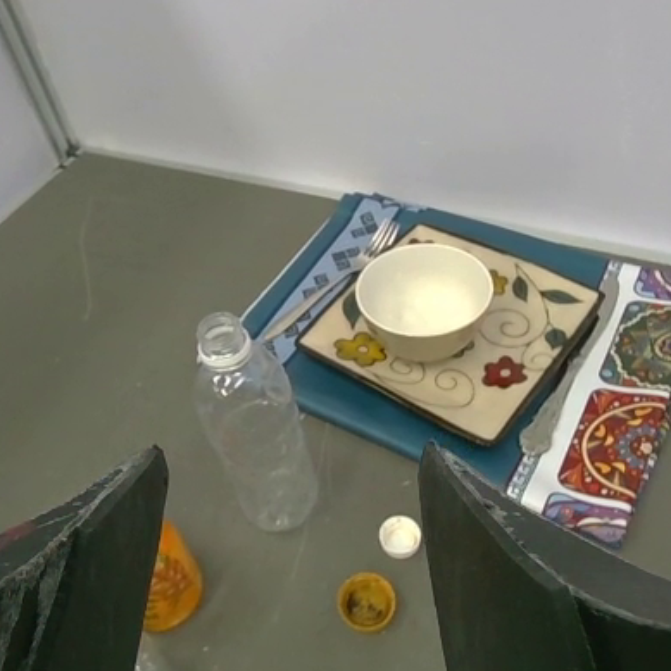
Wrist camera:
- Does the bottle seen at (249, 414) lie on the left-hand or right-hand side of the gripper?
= left
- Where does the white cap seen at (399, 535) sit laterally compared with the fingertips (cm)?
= right: 7.3
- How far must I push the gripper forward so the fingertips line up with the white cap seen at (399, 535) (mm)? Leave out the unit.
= 150
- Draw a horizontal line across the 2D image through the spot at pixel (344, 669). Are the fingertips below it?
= no
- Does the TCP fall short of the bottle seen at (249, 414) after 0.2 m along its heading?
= no
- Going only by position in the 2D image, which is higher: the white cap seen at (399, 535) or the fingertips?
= the fingertips
